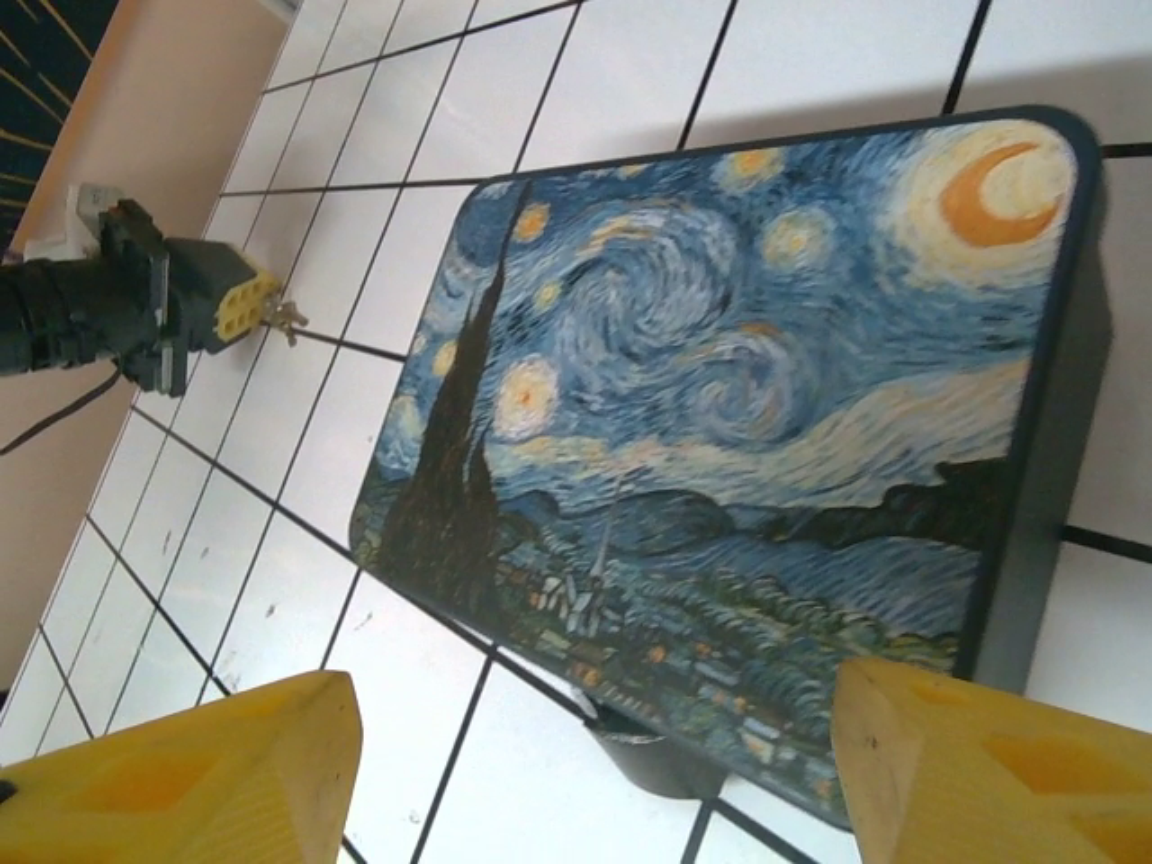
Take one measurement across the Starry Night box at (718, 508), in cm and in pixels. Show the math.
Physical span: about 12.7 cm
Edges: (644, 724), (849, 132)
Span in pixels = sqrt((849 - 644)^2 + (724 - 132)^2) = 626 px
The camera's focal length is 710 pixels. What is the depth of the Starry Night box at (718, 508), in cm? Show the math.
Depth = focal length * physical span / span in pixels = 710 * 12.7 / 626 = 14.4 cm
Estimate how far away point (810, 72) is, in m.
0.25
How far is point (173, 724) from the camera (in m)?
0.07
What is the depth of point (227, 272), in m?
0.43
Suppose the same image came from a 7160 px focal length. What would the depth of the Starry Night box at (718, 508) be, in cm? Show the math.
Depth = focal length * physical span / span in pixels = 7160 * 12.7 / 626 = 145.3 cm
